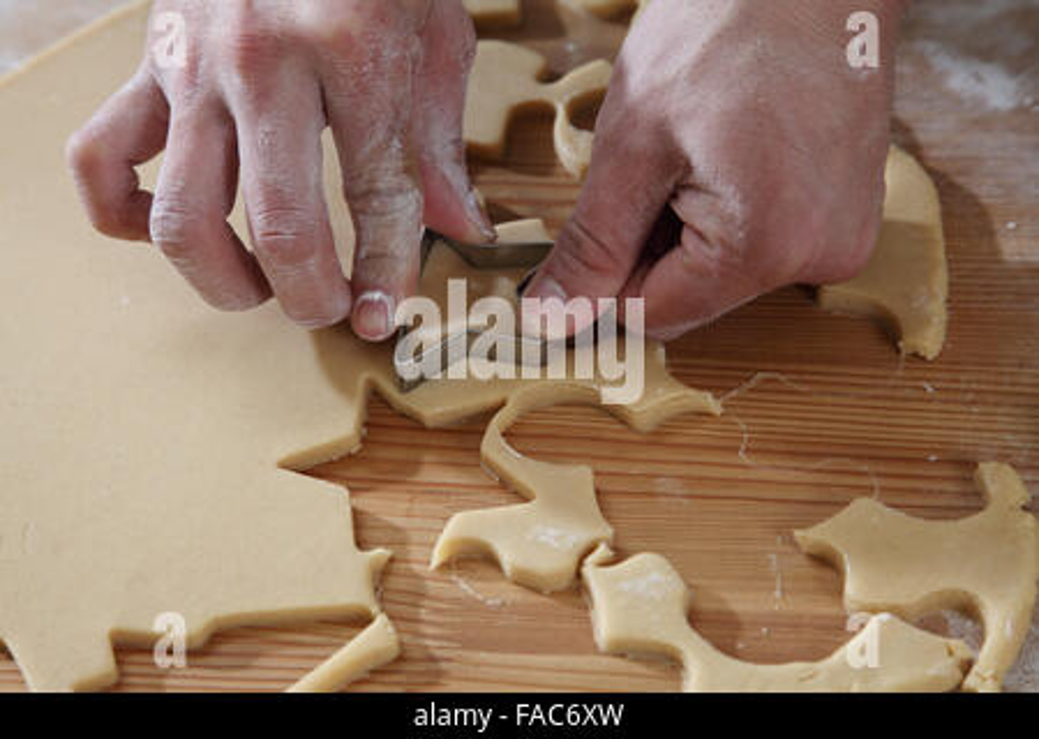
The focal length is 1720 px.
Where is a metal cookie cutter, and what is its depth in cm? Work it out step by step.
Location: (469, 336)
Endpoints: (405, 391), (546, 241)
Size in the image = √((546 − 405)² + (391 − 241)²) = 206 px
True size ≈ 5.6 cm
Depth = focal length × true size / size in the image = 1720 × 5.6 / 206 = 46.8 cm
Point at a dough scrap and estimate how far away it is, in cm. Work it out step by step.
Location: (666, 631)
Endpoints: (592, 608), (957, 682)
Size in the image = √((957 − 592)² + (682 − 608)²) = 372 px
True size ≈ 9.1 cm
Depth = focal length × true size / size in the image = 1720 × 9.1 / 372 = 42.1 cm
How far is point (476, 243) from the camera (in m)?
0.48
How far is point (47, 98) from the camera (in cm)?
53.7
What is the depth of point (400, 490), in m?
0.45
